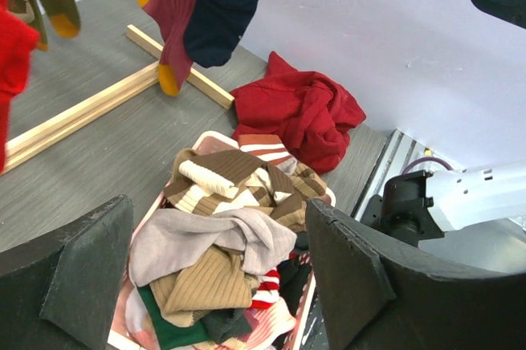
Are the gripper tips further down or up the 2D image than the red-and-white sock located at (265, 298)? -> The gripper tips are further up in the 2D image.
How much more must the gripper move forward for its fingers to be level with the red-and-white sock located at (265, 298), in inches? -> 1.8 in more.
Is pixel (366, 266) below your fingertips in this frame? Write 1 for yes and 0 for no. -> 1.
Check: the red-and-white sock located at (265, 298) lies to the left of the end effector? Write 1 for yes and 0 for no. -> 0
